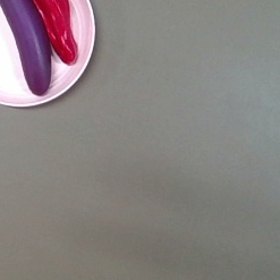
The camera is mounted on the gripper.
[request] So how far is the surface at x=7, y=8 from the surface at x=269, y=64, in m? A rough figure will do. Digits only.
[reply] 0.37
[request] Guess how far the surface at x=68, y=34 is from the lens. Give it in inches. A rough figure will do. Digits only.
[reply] 22
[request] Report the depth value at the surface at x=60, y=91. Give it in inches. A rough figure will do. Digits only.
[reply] 23
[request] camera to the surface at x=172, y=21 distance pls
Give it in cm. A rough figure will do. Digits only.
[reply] 63
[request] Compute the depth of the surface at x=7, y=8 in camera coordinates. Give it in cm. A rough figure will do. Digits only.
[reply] 53
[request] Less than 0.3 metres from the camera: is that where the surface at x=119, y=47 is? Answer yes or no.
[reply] No
